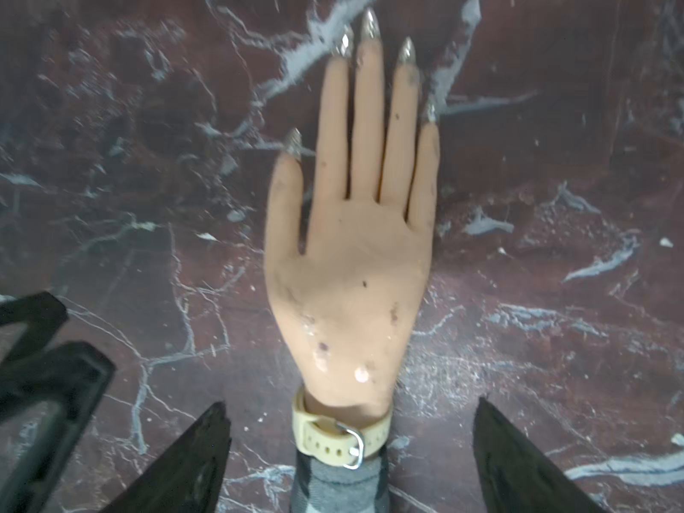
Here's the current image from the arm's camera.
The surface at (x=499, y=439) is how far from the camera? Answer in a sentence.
The image puts the surface at (x=499, y=439) at a depth of 79mm.
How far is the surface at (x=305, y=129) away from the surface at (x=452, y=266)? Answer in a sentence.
The 3D distance between the surface at (x=305, y=129) and the surface at (x=452, y=266) comes to 118mm.
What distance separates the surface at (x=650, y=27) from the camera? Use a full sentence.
The distance between the camera and the surface at (x=650, y=27) comes out to 130mm.
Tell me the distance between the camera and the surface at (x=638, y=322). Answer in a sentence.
In this image, the depth of the surface at (x=638, y=322) is roughly 149mm.
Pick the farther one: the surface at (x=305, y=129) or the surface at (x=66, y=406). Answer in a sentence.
Given the surface at (x=305, y=129) and the surface at (x=66, y=406), the farther one from the lens is the surface at (x=305, y=129).
